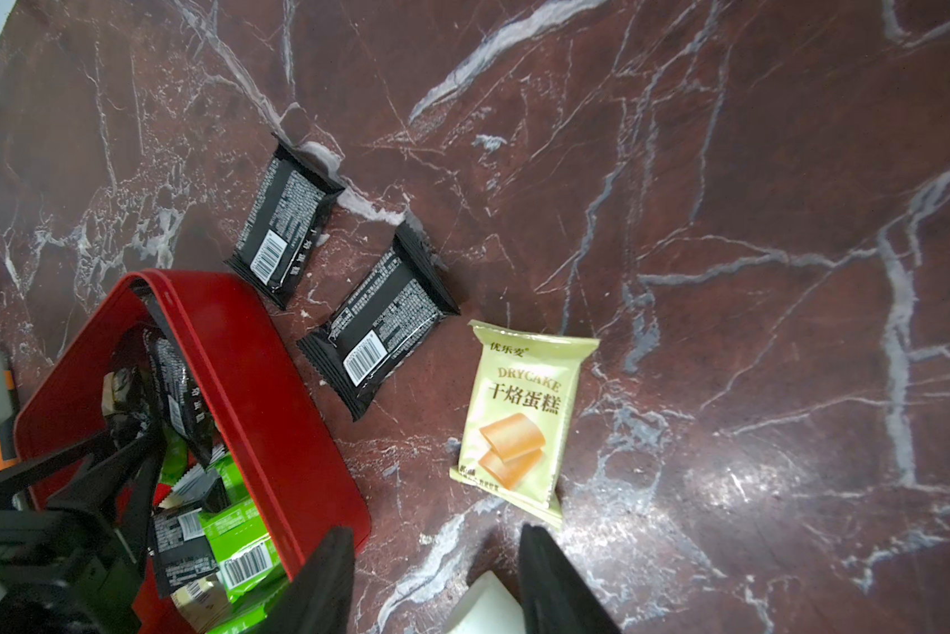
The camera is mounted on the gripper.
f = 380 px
Moving the red storage box at pixel (300, 483) over to the face-up cream packet at pixel (530, 364) requires a horizontal shift in the frame to the right.
Toward the face-up cream packet at pixel (530, 364), the red storage box at pixel (300, 483) must move in the image in this vertical direction: up.
The vertical direction in the image that takes the gripper toward the black packet at pixel (389, 313) is up.
To line up with the gripper, the black packet at pixel (389, 313) should be shifted sideways, as seen in the image, to the right.
